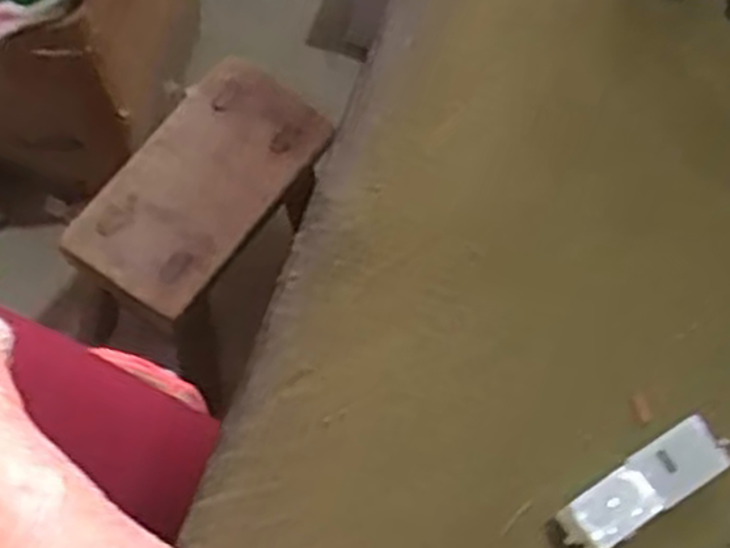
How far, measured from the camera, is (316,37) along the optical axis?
3.981 feet

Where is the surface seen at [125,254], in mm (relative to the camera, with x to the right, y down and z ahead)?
(-210, -16, 838)

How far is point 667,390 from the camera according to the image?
0.306m

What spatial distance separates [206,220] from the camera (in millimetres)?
848

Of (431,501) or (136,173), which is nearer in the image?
(431,501)

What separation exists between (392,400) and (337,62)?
0.977m

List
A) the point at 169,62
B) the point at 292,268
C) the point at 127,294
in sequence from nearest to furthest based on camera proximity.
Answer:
1. the point at 292,268
2. the point at 127,294
3. the point at 169,62

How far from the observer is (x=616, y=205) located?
1.113 ft

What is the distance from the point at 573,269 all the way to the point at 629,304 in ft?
0.074

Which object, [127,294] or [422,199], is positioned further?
[127,294]

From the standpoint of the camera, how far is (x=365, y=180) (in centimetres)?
32.9

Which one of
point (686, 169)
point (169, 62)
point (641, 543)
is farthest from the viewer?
point (169, 62)

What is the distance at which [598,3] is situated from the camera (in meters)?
0.369

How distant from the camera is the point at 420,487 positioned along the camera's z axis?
0.281 metres

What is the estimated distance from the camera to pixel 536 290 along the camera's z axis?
323 millimetres

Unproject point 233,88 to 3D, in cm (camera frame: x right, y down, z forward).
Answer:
(-12.1, -16.9, 89.9)

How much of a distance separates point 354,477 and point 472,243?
0.303 feet

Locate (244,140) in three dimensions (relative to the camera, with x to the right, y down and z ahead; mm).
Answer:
(-111, -121, 891)

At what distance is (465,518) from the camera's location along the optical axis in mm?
278

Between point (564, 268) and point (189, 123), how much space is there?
0.620 m

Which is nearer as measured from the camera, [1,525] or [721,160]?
[1,525]

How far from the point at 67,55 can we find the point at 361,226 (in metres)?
0.626

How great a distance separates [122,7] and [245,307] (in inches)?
12.23
